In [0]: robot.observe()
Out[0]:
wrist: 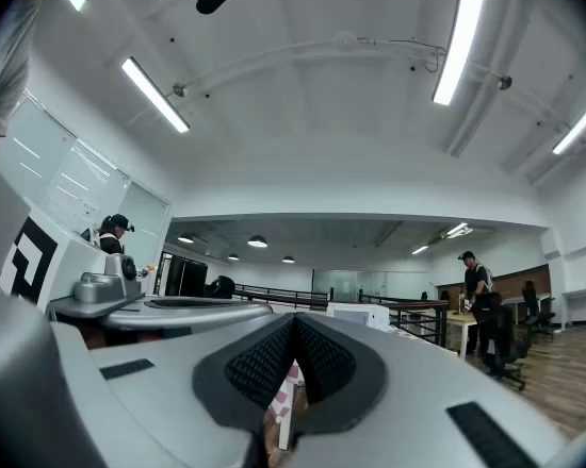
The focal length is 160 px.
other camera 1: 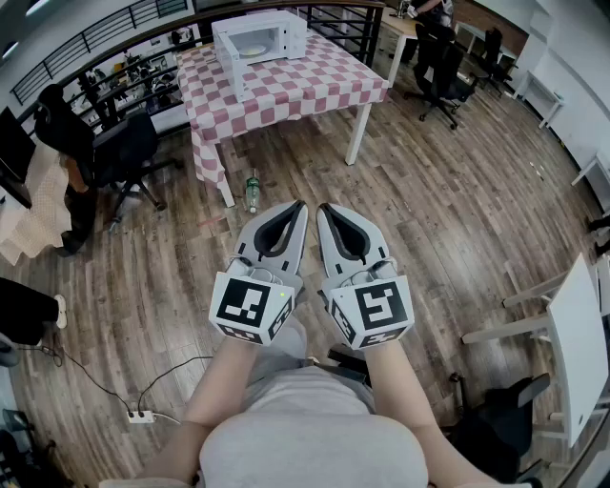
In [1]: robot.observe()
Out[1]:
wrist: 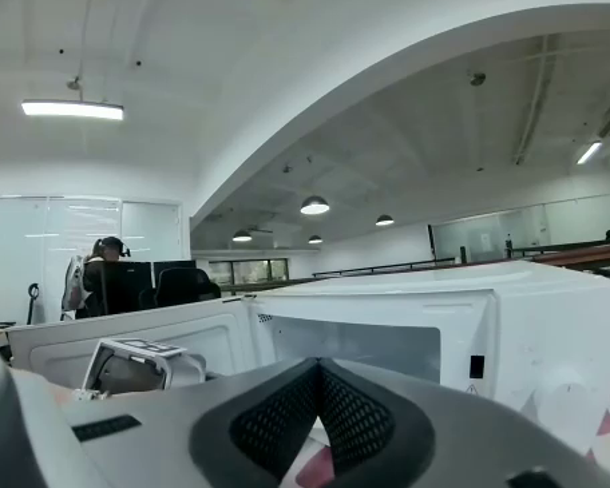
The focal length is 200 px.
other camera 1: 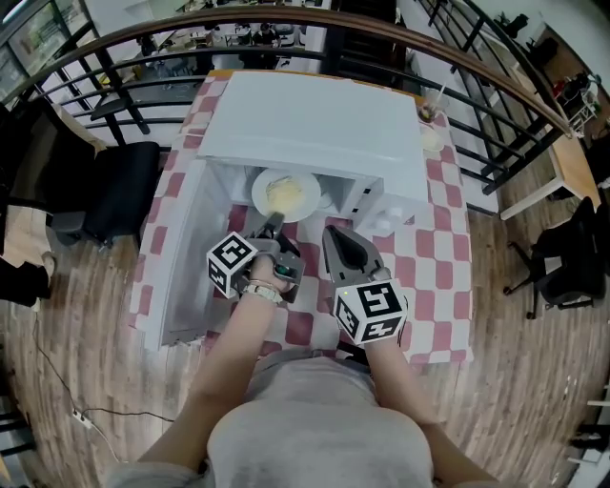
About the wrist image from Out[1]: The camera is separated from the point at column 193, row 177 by 3.3 m.
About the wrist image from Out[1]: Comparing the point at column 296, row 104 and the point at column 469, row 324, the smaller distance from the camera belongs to the point at column 469, row 324.
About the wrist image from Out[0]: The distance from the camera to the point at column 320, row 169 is 2.5 m.
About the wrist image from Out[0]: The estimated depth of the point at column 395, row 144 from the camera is 2.3 m.
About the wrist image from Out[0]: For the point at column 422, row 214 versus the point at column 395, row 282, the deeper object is the point at column 395, row 282.
